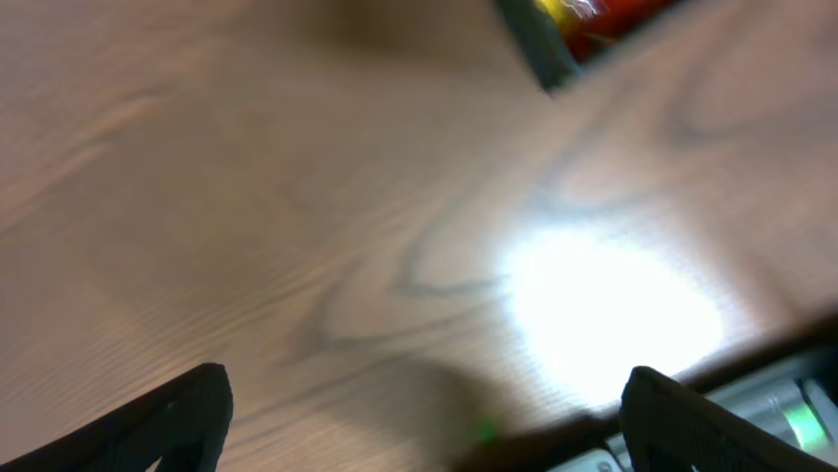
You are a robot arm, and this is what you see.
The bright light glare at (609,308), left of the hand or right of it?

Right.

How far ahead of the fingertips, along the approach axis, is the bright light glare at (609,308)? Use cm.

17.8 centimetres.

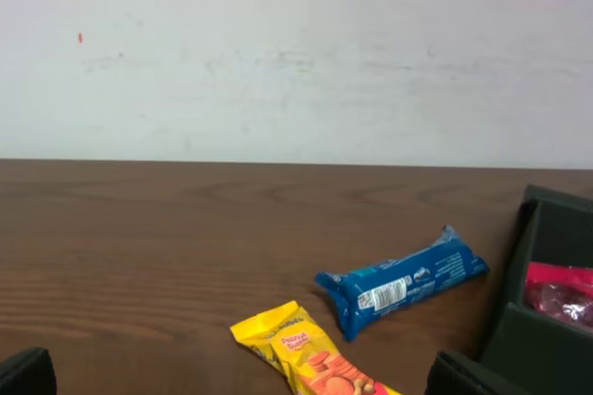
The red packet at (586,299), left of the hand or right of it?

Right.

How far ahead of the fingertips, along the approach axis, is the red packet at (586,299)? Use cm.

17.1 centimetres.

